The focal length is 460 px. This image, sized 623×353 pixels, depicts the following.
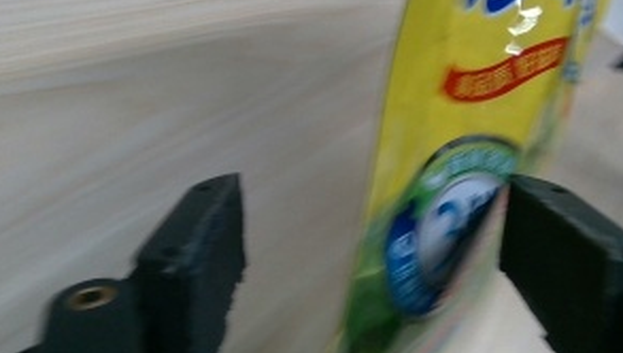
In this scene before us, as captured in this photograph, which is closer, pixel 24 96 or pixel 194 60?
pixel 24 96

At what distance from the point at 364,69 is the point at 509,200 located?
185 millimetres

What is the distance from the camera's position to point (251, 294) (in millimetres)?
158

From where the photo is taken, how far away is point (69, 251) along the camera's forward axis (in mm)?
142

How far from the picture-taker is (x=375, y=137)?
238 mm

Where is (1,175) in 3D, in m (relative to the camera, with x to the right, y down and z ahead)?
(-0.096, 0.000, 0.147)

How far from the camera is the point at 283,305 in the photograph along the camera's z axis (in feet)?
0.53

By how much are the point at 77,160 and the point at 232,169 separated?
55mm

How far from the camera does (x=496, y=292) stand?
0.21m

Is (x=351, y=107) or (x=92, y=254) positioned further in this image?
(x=351, y=107)

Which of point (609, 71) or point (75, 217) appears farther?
point (609, 71)

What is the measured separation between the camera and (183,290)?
0.07 metres

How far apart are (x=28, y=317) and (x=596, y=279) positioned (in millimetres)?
135

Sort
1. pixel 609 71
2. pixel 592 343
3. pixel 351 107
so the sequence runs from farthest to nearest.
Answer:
1. pixel 609 71
2. pixel 351 107
3. pixel 592 343

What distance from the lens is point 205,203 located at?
0.09 metres

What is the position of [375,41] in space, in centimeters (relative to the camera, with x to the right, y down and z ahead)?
(4.2, -8.8, 29.9)

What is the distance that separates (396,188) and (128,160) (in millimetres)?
105

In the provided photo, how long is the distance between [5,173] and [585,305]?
160 mm

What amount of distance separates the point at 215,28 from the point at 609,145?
322 mm

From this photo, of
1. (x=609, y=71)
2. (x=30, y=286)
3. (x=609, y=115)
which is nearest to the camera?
(x=30, y=286)

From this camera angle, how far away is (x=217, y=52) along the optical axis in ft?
0.74

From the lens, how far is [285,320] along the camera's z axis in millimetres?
157

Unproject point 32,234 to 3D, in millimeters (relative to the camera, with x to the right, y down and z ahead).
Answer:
(-82, 17, 140)
